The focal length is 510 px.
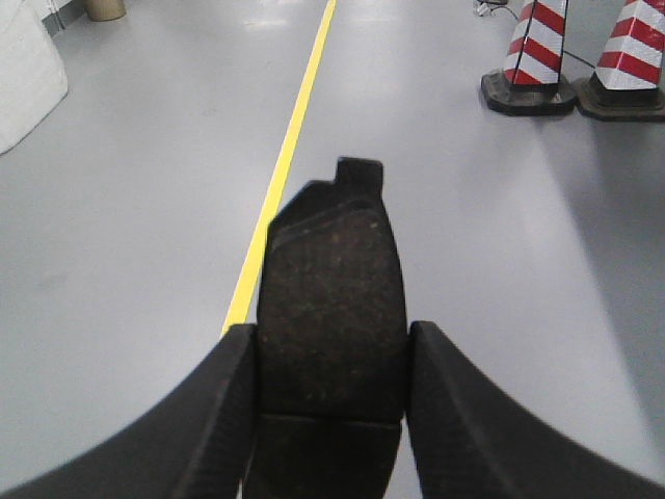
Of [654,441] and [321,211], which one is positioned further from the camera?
[654,441]

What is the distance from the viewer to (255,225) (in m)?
1.701

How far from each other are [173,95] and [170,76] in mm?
237

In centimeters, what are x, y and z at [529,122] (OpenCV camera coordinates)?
(81.9, -46.3, 213.0)

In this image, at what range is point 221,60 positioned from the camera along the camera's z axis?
2.804 m

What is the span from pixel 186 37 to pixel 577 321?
2720 millimetres

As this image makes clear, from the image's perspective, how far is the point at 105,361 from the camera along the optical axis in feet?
4.346

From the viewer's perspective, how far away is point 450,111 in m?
2.233

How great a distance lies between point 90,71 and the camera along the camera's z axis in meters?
2.797

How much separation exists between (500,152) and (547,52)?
506 millimetres

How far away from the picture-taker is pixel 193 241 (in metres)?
1.656

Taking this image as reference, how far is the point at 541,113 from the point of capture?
2165mm

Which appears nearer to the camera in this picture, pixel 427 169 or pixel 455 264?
pixel 455 264

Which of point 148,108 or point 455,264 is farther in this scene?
point 148,108

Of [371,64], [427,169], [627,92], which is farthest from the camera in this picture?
[371,64]

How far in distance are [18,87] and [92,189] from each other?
1.939ft

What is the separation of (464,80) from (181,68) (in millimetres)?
1476

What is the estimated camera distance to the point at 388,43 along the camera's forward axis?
286.6 cm

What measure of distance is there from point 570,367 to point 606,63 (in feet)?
4.892

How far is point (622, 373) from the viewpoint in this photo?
4.029 ft

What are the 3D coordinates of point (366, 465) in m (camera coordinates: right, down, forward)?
(0.010, 0.063, 0.140)

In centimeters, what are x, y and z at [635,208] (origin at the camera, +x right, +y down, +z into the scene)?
(99.1, -8.4, 168.3)

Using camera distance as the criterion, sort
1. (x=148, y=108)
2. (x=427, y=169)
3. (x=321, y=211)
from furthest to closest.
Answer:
(x=148, y=108) > (x=427, y=169) > (x=321, y=211)
